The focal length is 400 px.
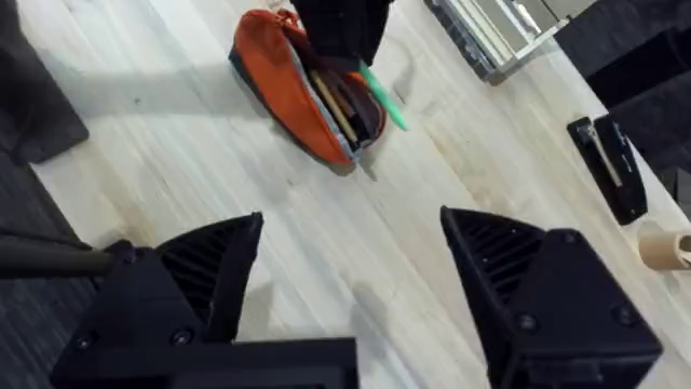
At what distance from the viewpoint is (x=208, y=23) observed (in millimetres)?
547

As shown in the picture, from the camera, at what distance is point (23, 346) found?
105.1 cm

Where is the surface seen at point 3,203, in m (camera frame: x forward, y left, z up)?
(1.115, 0.981, -0.042)

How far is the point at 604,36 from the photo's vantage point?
6.394 ft

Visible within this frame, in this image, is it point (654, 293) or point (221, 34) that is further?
point (654, 293)

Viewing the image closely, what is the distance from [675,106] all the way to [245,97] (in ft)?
7.440

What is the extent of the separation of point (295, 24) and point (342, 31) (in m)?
0.201

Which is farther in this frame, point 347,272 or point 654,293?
point 654,293

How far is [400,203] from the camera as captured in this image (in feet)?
1.821

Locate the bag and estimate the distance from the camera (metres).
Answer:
(297,92), 0.472 metres

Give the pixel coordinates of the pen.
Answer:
(384, 99)

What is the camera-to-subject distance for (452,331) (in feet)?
1.743

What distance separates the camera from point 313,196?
0.528 m

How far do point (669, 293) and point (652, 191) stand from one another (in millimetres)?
167

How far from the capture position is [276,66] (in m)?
0.484

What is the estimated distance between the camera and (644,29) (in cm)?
202.5

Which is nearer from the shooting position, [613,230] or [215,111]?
[215,111]

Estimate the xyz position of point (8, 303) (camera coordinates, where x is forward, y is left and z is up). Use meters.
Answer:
(1.065, 0.925, -0.310)

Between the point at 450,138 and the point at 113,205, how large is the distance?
46.2 cm
